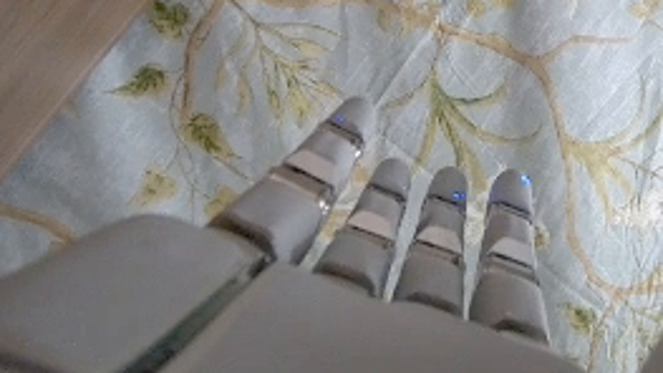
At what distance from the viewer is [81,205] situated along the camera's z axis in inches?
18.60

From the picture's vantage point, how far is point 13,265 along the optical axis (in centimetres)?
47.6

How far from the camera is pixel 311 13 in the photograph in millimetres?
468

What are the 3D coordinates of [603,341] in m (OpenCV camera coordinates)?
(0.267, 0.143, 0.508)

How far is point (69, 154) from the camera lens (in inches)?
18.39

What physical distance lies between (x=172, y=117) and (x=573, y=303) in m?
0.376

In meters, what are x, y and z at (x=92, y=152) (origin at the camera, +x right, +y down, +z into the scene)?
(-0.164, -0.024, 0.468)

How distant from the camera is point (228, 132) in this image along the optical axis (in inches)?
18.68

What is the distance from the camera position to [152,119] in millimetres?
472

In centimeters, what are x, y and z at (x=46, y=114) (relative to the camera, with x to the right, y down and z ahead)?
(-17.9, -4.5, 43.5)

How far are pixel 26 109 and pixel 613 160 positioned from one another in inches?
17.71

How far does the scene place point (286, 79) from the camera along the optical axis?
47.2cm

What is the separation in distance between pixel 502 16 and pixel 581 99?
0.100 meters

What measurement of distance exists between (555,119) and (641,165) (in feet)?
0.347

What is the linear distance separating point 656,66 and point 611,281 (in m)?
0.198

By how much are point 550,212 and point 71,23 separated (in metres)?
0.377

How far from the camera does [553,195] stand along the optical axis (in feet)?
1.582

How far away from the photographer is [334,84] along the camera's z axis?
18.66 inches
